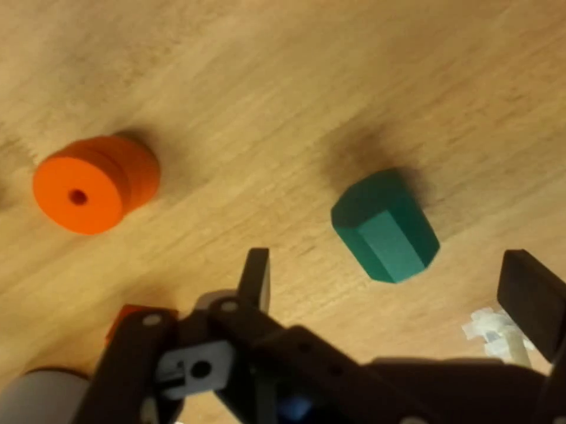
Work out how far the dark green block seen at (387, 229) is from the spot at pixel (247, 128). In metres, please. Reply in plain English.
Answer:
Measured point to point, the dark green block seen at (387, 229) and the spot at pixel (247, 128) are 0.080 metres apart.
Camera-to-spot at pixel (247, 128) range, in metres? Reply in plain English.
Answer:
The camera's distance to the spot at pixel (247, 128) comes out to 0.205 metres.
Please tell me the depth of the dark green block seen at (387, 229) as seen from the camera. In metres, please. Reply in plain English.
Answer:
Relative to the camera, the dark green block seen at (387, 229) sits at a depth of 0.184 metres.
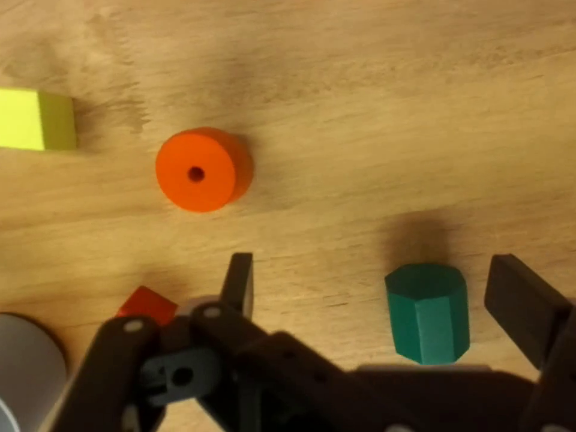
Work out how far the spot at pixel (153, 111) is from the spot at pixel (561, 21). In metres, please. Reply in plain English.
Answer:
Measured point to point, the spot at pixel (153, 111) and the spot at pixel (561, 21) are 0.194 metres apart.
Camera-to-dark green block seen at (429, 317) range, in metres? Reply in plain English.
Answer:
The camera's distance to the dark green block seen at (429, 317) comes out to 0.207 metres.
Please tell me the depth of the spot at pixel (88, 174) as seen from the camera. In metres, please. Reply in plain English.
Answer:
Relative to the camera, the spot at pixel (88, 174) sits at a depth of 0.240 metres.
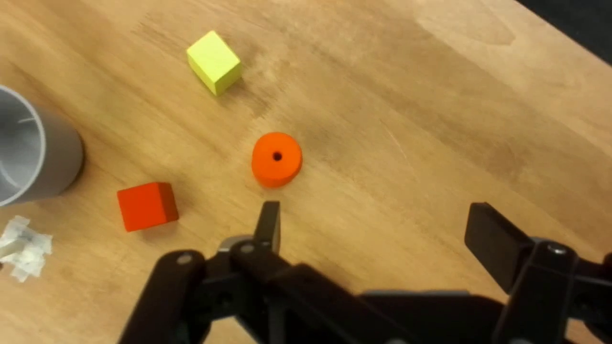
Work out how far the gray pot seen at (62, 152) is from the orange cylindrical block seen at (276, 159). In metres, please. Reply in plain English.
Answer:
Measured point to point, the gray pot seen at (62, 152) and the orange cylindrical block seen at (276, 159) are 0.159 metres apart.
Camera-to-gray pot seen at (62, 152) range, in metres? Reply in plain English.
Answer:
The camera's distance to the gray pot seen at (62, 152) comes out to 0.262 metres.
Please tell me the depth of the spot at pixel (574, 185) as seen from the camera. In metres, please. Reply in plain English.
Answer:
Relative to the camera, the spot at pixel (574, 185) sits at a depth of 0.310 metres.
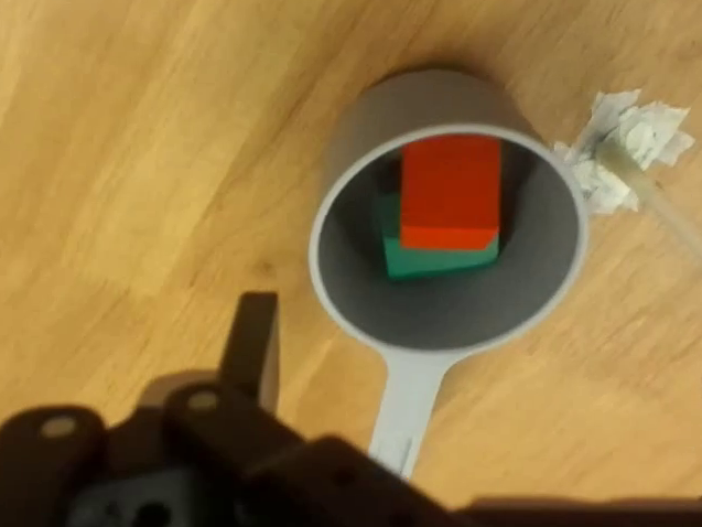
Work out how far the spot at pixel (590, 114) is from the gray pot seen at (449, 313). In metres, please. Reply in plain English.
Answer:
Measured point to point, the spot at pixel (590, 114) and the gray pot seen at (449, 313) are 0.088 metres apart.
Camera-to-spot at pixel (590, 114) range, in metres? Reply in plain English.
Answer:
The camera's distance to the spot at pixel (590, 114) comes out to 0.288 metres.
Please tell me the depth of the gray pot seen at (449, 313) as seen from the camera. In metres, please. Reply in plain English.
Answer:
Relative to the camera, the gray pot seen at (449, 313) sits at a depth of 0.280 metres.
